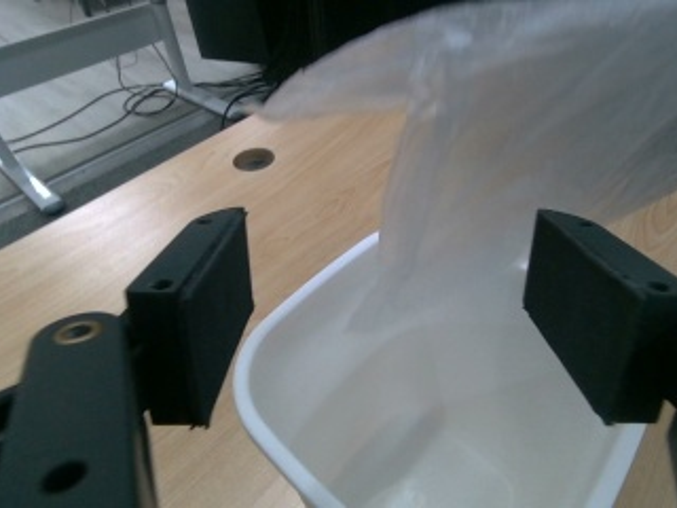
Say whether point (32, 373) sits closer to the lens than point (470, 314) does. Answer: yes
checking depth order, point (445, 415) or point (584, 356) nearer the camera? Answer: point (584, 356)
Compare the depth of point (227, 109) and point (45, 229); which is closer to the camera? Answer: point (45, 229)
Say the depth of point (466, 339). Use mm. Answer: ~240 mm
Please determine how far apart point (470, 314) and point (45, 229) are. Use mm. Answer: ~449 mm
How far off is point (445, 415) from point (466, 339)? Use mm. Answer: ~78 mm
